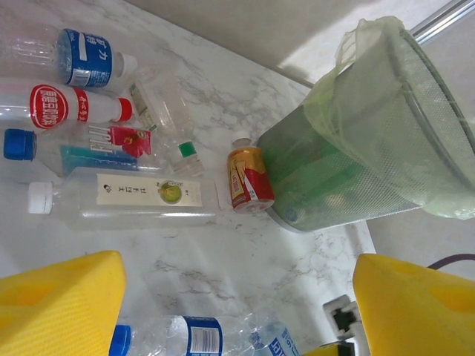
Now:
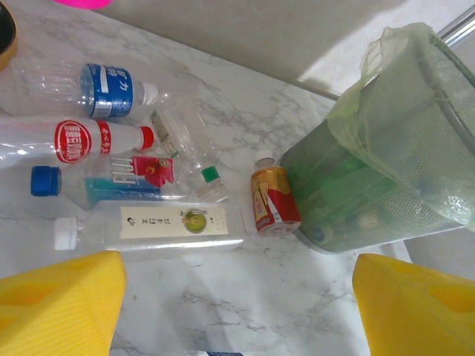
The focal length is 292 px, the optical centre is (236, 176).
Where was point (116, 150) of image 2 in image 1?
[94, 119]
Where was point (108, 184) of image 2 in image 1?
[85, 151]
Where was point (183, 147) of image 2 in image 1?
[162, 121]
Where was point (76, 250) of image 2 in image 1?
[50, 214]
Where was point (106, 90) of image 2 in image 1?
[84, 58]
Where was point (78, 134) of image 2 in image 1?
[54, 100]
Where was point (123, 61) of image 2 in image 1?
[102, 30]
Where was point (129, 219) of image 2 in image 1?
[105, 186]
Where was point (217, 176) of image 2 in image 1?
[194, 152]
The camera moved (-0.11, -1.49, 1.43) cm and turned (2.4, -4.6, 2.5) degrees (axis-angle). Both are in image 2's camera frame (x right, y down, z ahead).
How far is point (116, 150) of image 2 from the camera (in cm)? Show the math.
Match in image 1: (94, 119)
Lens distortion: small
Without the rotation = (94, 119) rotated by (-2.4, 4.6, -2.5) degrees = (121, 139)
Parallax in y = 139 - 150 = -11 px
Pixels from centre = 139 - 176 = -37 px
Depth = (focal length · move down - pixels from centre · move ahead) / parallax = (292 · (-1.49) - (-37) · 1.43) / (-11) = (-435.08 - (-52.91)) / (-11) = -382.17 / (-11) = 34.7 cm
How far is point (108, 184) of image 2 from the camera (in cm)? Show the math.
Match in image 1: (85, 151)
Lens distortion: small
Without the rotation = (85, 151) rotated by (-2.4, 4.6, -2.5) degrees = (113, 170)
Parallax in y = 170 - 184 = -14 px
Pixels from centre = 170 - 176 = -6 px
Depth = (focal length · move down - pixels from centre · move ahead) / parallax = (292 · (-1.49) - (-6) · 1.43) / (-14) = (-435.08 - (-8.58)) / (-14) = -426.5 / (-14) = 30.5 cm
